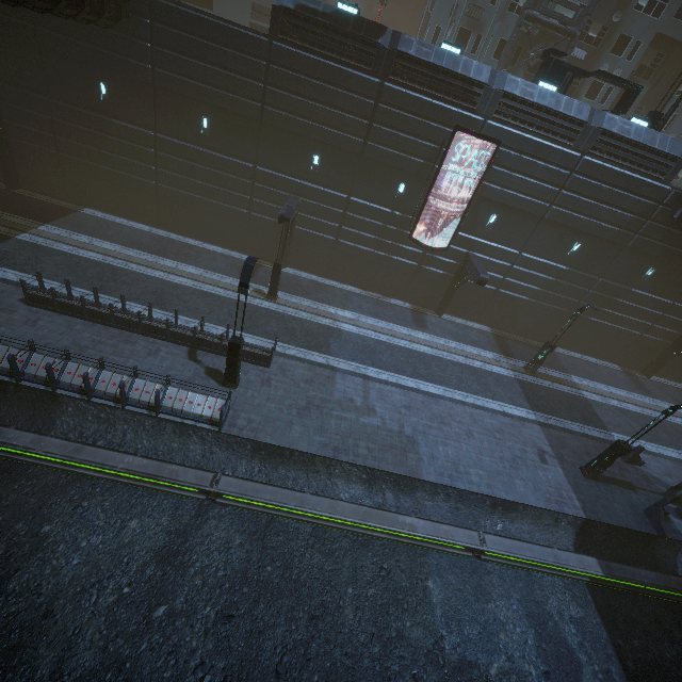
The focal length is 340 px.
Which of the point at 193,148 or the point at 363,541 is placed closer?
the point at 363,541

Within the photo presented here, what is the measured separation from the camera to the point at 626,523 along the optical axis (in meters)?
14.9

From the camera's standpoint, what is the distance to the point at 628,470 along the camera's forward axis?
17734 millimetres

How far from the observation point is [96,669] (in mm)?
8164

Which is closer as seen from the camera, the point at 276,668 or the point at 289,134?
the point at 276,668

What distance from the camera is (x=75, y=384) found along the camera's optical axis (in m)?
12.3

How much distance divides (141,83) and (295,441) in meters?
21.2

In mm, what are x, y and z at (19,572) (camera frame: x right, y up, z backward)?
(-8568, -6181, -9094)

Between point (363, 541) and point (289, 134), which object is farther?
point (289, 134)

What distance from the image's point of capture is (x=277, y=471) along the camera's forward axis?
42.8 feet

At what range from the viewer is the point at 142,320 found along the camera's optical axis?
49.6 feet

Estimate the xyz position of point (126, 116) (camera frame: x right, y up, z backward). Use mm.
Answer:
(-12495, 13053, -19844)

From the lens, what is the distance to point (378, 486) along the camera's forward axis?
13.6 meters

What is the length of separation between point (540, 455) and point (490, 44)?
30.1 meters

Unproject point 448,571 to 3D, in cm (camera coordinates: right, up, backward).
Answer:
(385, -829, -1226)

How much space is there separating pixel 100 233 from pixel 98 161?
4.56 meters

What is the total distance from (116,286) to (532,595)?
2278cm

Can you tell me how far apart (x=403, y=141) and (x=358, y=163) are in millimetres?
2838

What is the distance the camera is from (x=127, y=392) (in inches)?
490

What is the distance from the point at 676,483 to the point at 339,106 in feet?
88.8

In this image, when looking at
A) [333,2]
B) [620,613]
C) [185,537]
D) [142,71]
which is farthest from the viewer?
[333,2]

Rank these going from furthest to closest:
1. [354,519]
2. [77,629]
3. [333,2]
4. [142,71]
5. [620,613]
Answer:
1. [333,2]
2. [142,71]
3. [620,613]
4. [354,519]
5. [77,629]

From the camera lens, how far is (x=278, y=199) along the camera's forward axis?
71.5 feet
